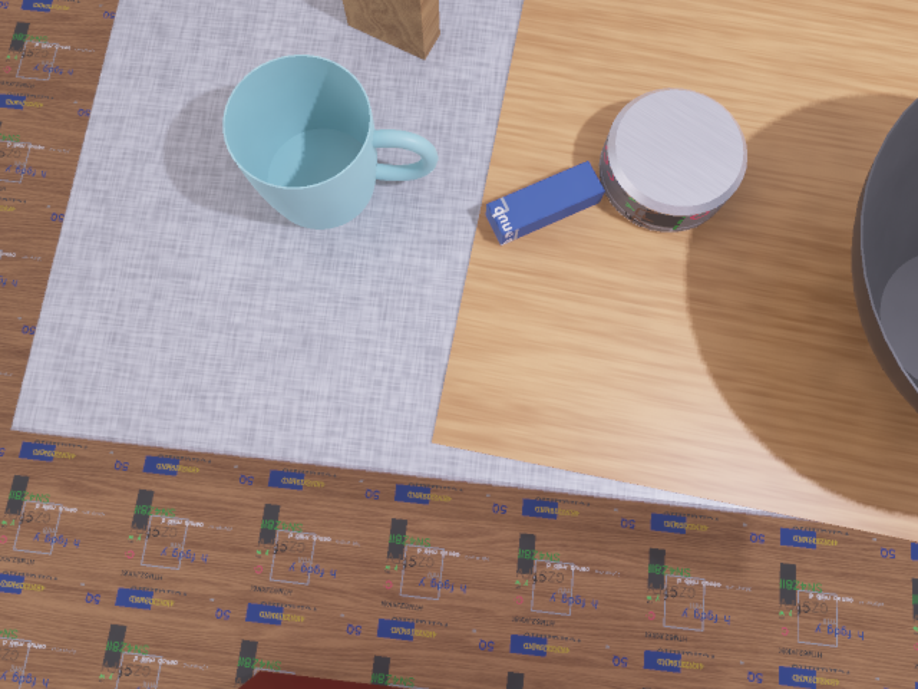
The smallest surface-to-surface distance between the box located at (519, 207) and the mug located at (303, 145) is 0.04 m.
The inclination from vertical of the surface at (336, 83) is 2 deg.
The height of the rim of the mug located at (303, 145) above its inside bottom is 0.07 m.
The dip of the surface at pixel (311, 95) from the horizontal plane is 85 deg.
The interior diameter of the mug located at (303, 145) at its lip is 0.08 m.
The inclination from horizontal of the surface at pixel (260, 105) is 87 deg.
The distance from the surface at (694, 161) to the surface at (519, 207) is 0.11 m.
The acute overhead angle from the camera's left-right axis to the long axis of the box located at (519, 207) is 25 deg.
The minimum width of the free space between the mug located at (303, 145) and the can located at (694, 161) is 0.10 m.
